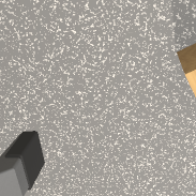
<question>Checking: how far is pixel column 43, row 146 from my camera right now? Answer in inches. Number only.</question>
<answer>10.4</answer>
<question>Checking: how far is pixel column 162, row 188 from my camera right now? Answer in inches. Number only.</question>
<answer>10.3</answer>
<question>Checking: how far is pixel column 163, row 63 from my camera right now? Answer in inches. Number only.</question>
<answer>8.0</answer>
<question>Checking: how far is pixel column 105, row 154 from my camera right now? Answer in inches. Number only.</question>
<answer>10.1</answer>
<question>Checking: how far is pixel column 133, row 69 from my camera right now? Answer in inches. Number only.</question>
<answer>8.3</answer>
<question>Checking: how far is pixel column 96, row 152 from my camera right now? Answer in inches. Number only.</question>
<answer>10.1</answer>
